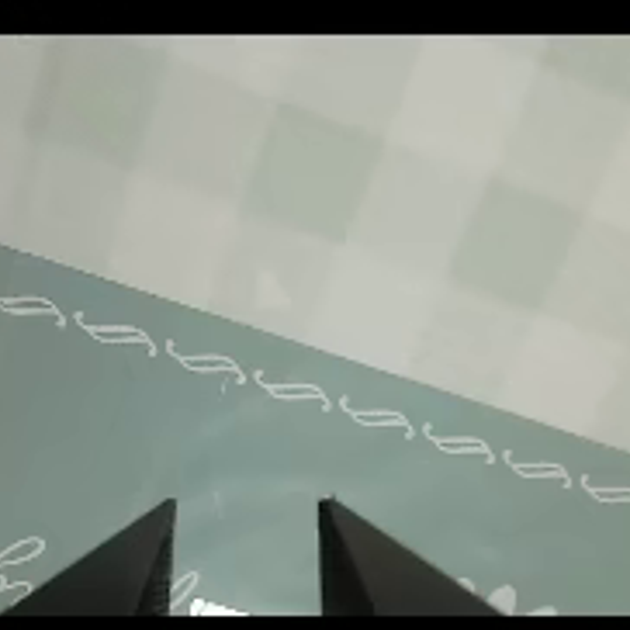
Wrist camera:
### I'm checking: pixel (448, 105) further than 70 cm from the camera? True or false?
false

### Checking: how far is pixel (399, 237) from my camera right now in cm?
29.7 cm

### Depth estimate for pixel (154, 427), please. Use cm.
30.6 cm

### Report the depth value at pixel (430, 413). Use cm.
31.8 cm

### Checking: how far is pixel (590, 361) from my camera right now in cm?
31.9 cm

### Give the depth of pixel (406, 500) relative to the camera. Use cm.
32.7 cm

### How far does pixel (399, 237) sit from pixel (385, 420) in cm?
7.3 cm

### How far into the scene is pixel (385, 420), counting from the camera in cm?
31.6 cm

